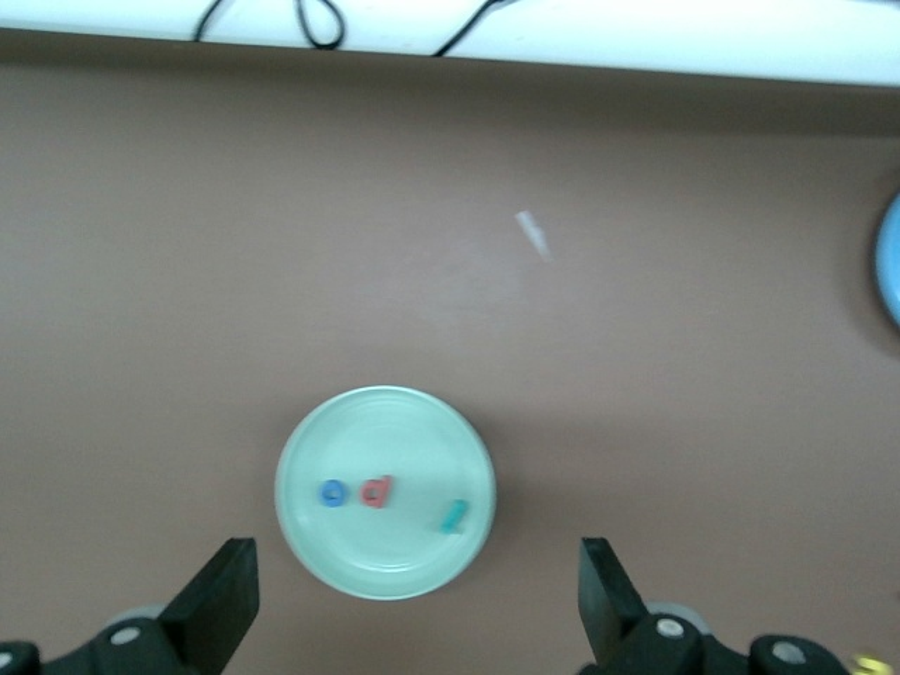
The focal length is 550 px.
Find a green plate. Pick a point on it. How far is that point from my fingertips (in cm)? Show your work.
Where the fingertips would meet: pixel (420, 549), depth ≈ 16.4 cm
Green plate: pixel (401, 535), depth ≈ 52.0 cm
Forward = object depth - fingertip depth = 52.0 - 16.4 = 35.6 cm
Right of the fingertips ≈ -4.0 cm
Down from the fingertips ≈ 12.1 cm
Straight-line distance = √(forward² + right² + down²) = √(35.6² + (-4.0)² + 12.1²) = 37.8 cm
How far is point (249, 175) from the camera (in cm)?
52.4
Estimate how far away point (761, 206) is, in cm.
51.2
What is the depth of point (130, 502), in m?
0.531
